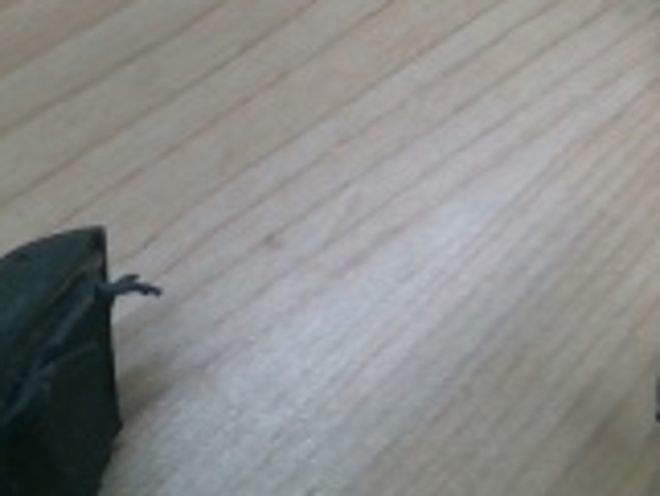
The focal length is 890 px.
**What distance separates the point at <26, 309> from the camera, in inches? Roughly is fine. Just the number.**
3

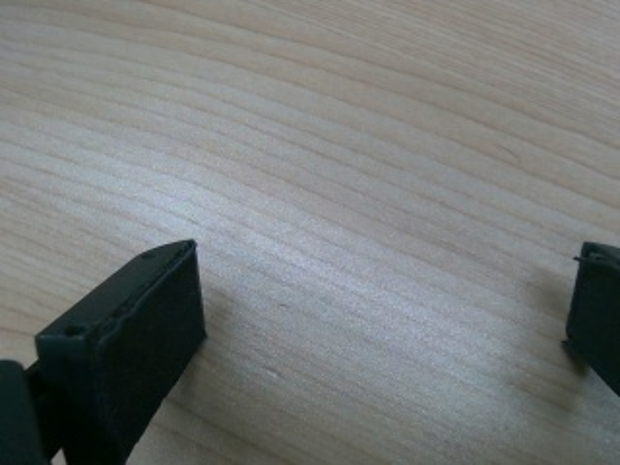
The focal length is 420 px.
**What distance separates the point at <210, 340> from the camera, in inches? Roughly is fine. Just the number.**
4

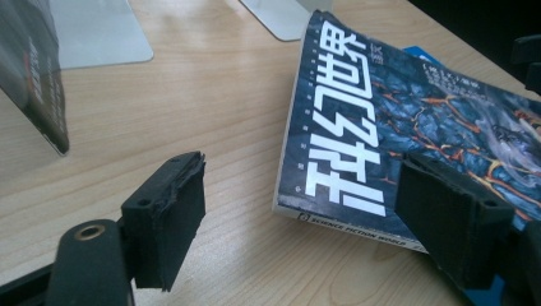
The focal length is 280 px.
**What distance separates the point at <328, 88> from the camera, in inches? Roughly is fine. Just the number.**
7

